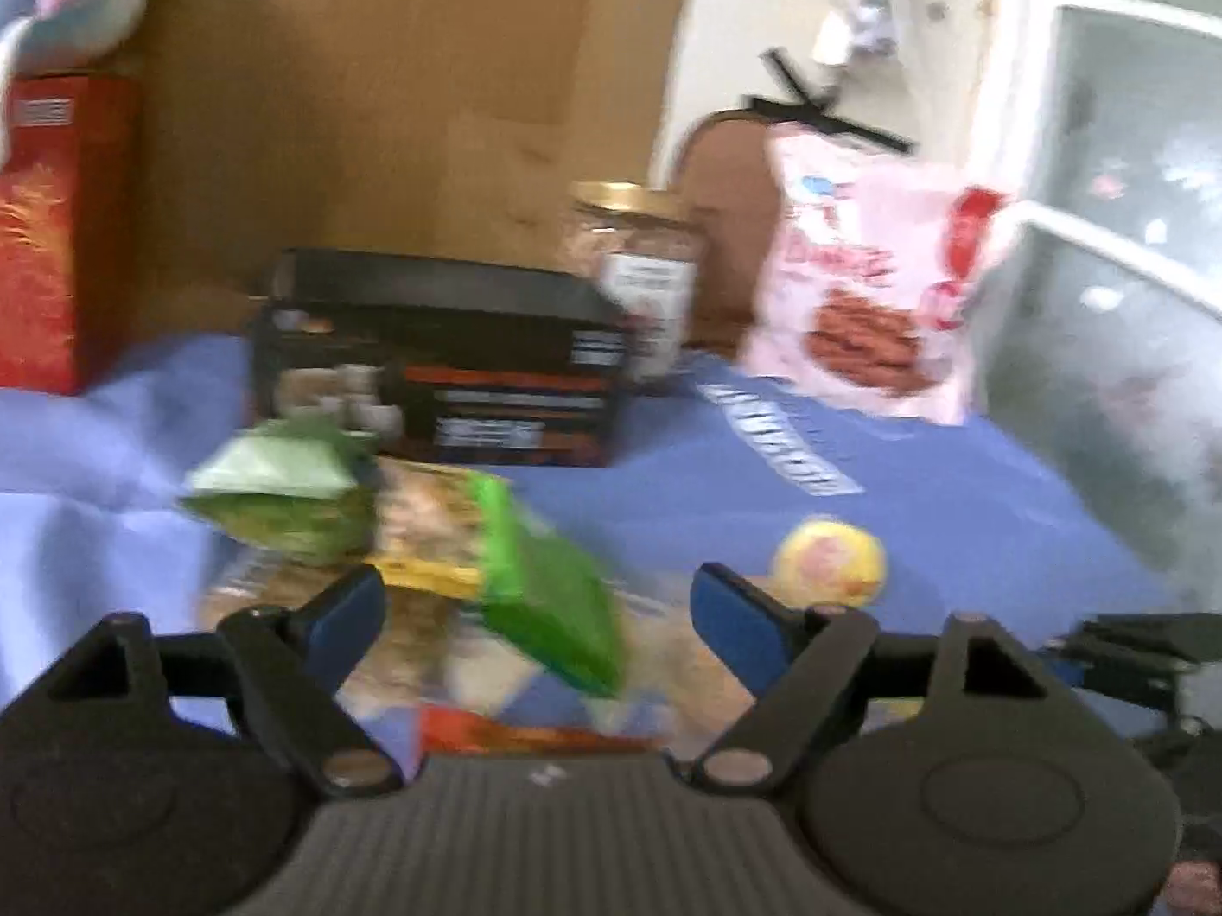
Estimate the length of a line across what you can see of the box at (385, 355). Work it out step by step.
True size ≈ 19.1 cm
Edge pixels: (253, 342), (624, 379)
Size in the image = √((624 - 253)² + (379 - 342)²) = 373 px
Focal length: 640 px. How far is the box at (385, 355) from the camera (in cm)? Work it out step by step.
Distance from the camera = focal length · true size / size in the image = 640 · 19.1 / 373 = 32.8 cm
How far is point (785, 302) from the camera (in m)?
0.534
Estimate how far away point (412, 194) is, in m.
0.462
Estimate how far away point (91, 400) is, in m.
0.308
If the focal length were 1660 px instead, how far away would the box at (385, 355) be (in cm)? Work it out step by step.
Distance from the camera = focal length · true size / size in the image = 1660 · 19.1 / 373 = 85.0 cm
